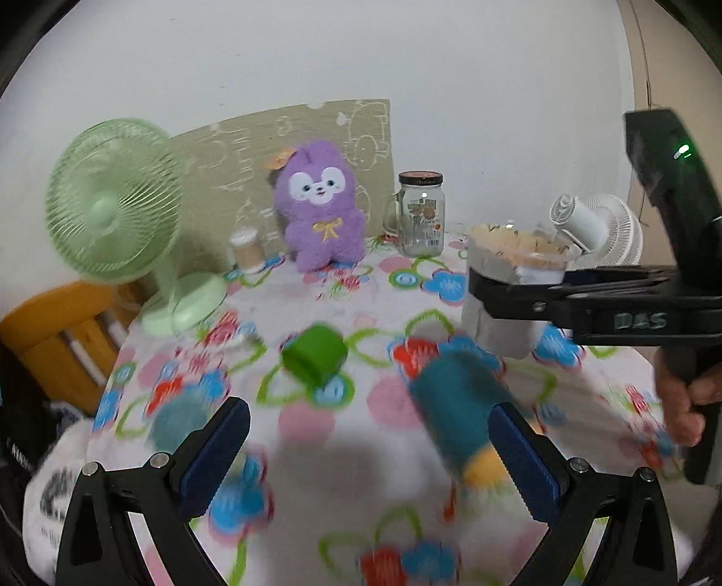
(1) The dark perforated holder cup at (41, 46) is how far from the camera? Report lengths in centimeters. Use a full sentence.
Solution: I don't see a dark perforated holder cup.
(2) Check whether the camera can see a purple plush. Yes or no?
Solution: Yes
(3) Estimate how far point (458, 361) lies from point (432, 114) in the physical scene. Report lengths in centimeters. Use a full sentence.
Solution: The straight-line distance between point (432, 114) and point (458, 361) is 51.0 cm.
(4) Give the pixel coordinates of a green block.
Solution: (314, 356)
